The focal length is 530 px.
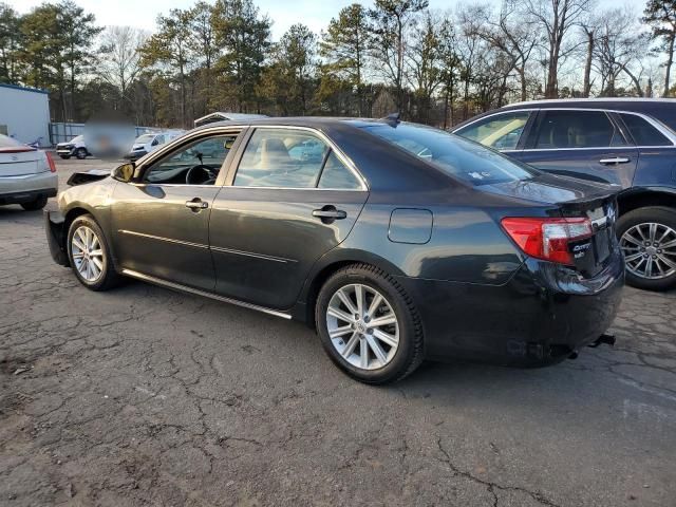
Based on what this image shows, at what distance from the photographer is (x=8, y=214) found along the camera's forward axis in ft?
30.0

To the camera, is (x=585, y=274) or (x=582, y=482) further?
(x=585, y=274)

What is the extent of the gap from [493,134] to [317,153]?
10.7ft

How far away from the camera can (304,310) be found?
3.38m

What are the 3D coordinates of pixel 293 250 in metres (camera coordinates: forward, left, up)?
(3.31, 0.28, 0.02)

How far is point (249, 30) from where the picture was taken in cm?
4806

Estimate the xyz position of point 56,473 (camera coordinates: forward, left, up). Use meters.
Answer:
(2.35, 1.24, -0.97)

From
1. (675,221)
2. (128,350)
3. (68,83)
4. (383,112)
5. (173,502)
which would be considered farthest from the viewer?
(68,83)

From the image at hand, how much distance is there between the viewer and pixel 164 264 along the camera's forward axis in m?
4.15

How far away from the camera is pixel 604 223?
303cm

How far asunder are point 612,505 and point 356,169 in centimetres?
209

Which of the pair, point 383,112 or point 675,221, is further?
point 383,112

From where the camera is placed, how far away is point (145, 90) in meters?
50.3

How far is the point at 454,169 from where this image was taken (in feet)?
10.2

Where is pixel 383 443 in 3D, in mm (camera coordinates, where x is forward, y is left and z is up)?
(2613, -225, -927)

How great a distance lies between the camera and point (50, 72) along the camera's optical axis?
51.0 m

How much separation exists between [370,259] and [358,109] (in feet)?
142

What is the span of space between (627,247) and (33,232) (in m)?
7.53

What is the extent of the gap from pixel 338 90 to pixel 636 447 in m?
43.6

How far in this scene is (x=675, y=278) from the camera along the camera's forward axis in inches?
191

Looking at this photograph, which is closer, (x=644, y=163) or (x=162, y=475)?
(x=162, y=475)

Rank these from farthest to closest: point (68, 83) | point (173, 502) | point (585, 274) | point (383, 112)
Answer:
point (68, 83)
point (383, 112)
point (585, 274)
point (173, 502)

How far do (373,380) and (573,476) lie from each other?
3.77 feet
